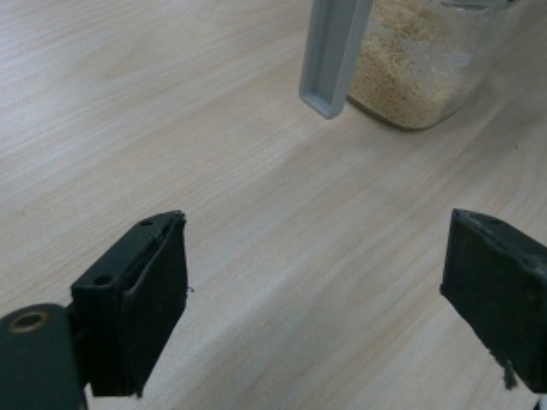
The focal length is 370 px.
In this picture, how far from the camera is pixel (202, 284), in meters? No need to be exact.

The camera is 0.15m from pixel (202, 284).

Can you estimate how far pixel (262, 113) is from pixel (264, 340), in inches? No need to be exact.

Around 5in, point to point.

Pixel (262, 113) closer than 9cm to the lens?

No.

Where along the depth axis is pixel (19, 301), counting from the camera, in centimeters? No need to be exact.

Its depth is about 14cm.

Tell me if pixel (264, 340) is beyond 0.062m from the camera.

Yes.

